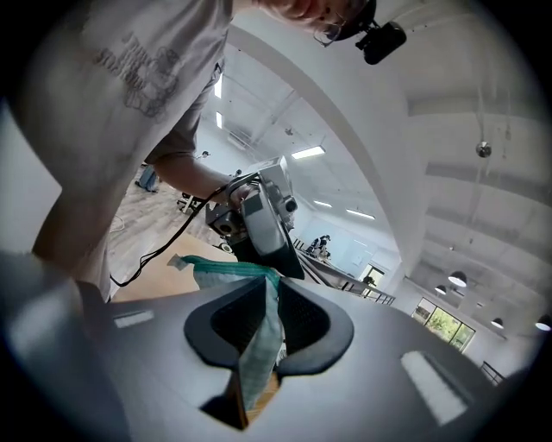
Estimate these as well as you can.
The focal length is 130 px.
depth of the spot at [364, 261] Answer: Around 13.9 ft
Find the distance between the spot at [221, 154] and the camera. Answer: Around 17.5 ft
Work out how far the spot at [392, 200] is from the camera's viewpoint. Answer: Around 4.8 ft
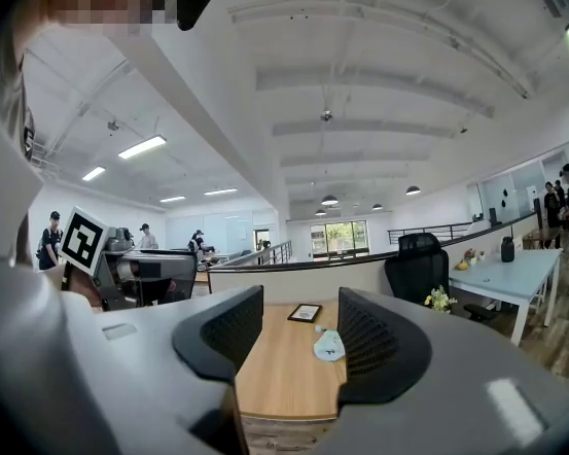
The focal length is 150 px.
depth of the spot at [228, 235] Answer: Around 18.9 ft
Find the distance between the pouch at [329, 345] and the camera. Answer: Around 1.8 ft
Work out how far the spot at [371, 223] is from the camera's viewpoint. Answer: Around 21.0 ft
